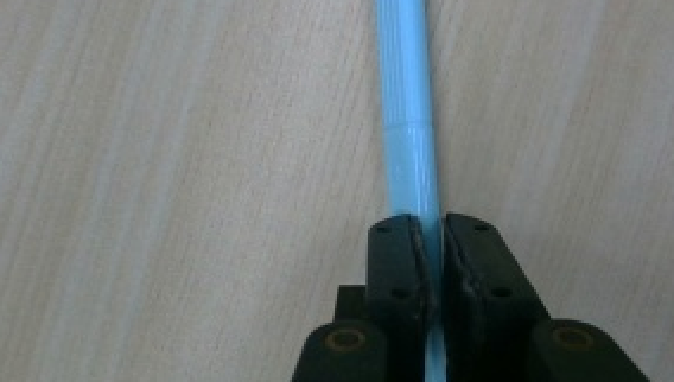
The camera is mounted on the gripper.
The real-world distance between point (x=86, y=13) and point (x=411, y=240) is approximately nine centimetres.
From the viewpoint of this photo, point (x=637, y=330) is eleven centimetres away.
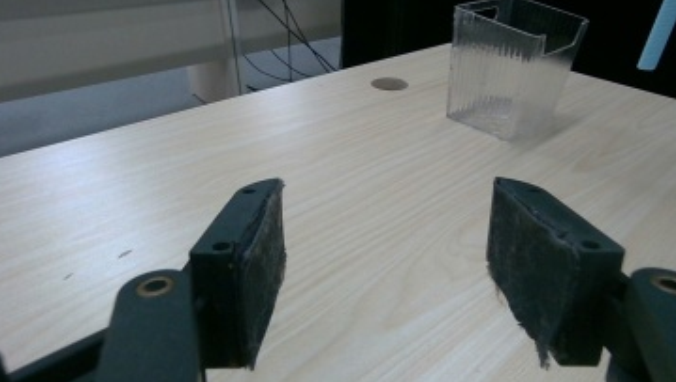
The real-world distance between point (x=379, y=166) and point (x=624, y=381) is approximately thirty centimetres.
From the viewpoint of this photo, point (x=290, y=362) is twenty-one centimetres away.
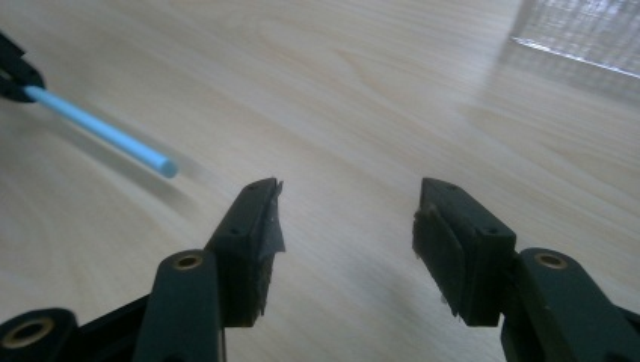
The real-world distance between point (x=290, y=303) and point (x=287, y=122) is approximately ten centimetres.
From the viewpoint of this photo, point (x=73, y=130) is twenty centimetres away.
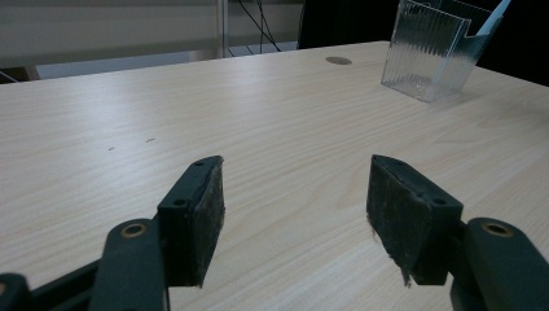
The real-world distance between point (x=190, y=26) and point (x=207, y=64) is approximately one hundred twenty-two centimetres.
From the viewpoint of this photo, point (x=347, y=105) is thirty-five centimetres away.
